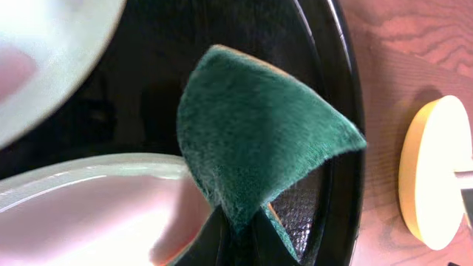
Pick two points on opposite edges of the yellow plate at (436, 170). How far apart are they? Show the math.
Actual size: about 18.4 cm
Opposite edges: (435, 100), (435, 250)
Apparent size = 250 - 100 = 150 px
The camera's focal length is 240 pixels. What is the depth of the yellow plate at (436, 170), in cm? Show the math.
Distance from the camera = focal length * actual size / apparent size = 240 * 18.4 / 150 = 29.4 cm
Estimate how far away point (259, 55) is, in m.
0.15
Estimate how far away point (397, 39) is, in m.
0.25
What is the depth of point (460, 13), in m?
0.35
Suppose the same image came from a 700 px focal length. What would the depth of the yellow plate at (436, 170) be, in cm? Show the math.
Distance from the camera = focal length * actual size / apparent size = 700 * 18.4 / 150 = 85.9 cm
